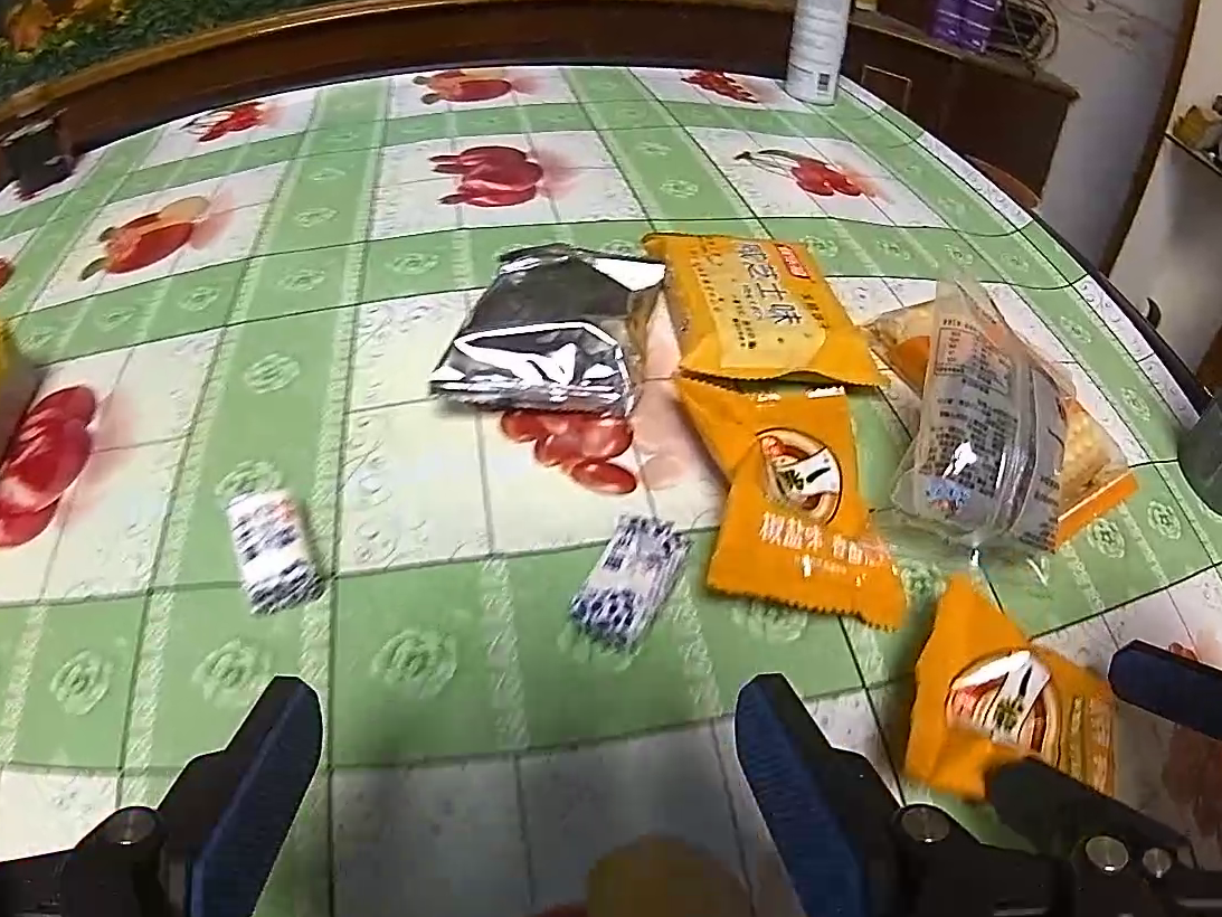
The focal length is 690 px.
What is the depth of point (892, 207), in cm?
35.5
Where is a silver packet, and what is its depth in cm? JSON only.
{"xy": [550, 340], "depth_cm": 22.4}
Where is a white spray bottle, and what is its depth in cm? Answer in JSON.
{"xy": [818, 16], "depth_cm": 42.5}
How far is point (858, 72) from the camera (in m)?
1.076
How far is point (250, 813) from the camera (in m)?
0.081
